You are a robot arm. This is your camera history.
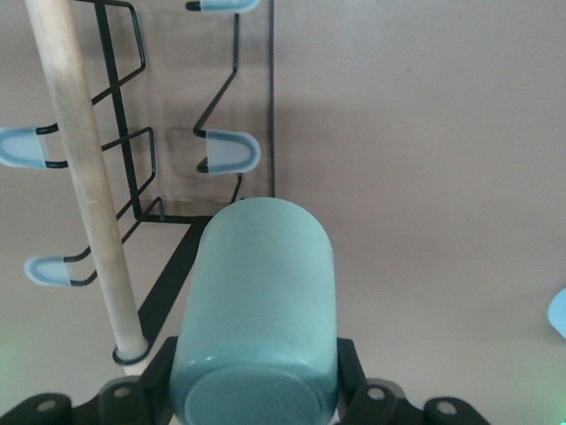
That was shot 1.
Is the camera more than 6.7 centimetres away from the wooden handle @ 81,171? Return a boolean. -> true
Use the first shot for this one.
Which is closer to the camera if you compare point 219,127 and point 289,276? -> point 289,276
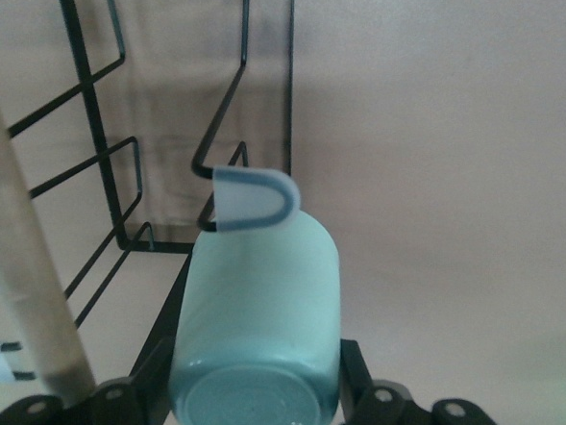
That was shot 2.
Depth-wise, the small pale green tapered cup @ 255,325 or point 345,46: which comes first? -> the small pale green tapered cup @ 255,325
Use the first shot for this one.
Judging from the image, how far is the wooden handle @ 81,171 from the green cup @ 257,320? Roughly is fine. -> 9 centimetres
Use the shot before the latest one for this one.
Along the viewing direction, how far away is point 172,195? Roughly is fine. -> 35 centimetres
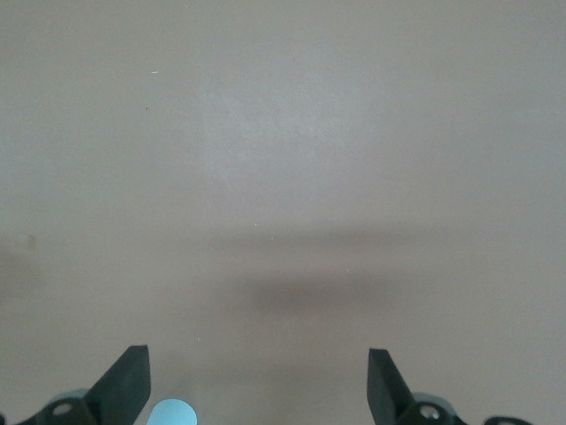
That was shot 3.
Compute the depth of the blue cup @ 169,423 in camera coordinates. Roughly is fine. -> 54 centimetres
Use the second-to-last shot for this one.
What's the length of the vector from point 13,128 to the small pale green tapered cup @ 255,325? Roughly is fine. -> 23 centimetres
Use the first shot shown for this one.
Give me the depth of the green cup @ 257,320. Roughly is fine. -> 12 centimetres
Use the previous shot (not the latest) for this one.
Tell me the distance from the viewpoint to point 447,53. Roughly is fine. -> 22 centimetres
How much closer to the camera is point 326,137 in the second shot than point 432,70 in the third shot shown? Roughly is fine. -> 28 centimetres
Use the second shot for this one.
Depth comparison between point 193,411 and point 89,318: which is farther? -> point 89,318
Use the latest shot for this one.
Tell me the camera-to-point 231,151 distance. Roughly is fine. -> 54 centimetres
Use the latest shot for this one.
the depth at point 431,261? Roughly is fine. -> 56 centimetres
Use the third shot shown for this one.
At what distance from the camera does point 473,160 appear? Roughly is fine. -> 54 centimetres
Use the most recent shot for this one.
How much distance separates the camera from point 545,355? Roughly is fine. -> 57 centimetres
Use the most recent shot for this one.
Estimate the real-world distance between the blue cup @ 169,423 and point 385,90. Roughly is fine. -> 58 centimetres
